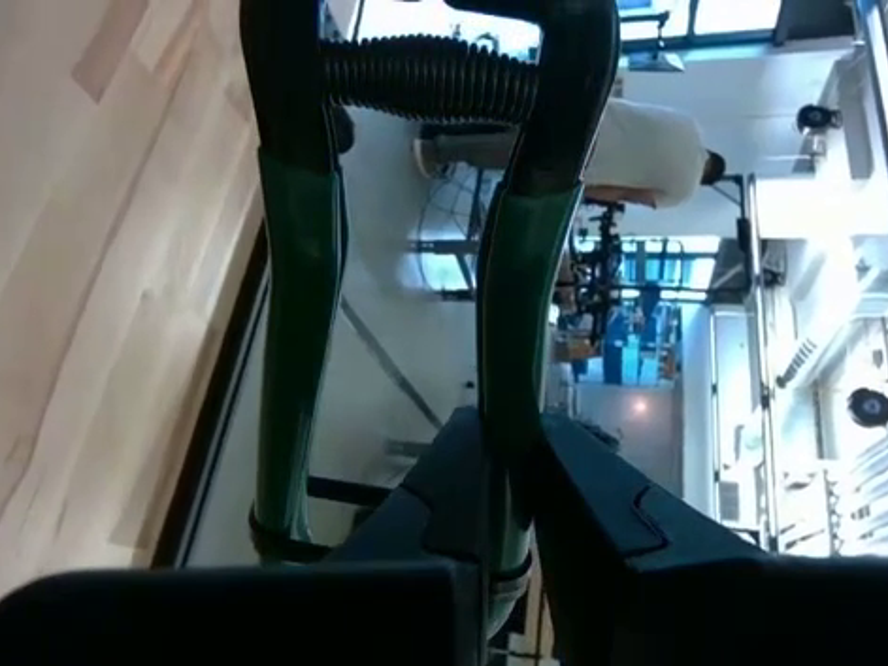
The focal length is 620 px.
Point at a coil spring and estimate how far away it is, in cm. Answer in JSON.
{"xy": [432, 78], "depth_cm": 7.8}
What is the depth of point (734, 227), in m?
4.30
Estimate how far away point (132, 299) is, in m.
0.42
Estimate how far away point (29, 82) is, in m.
0.34
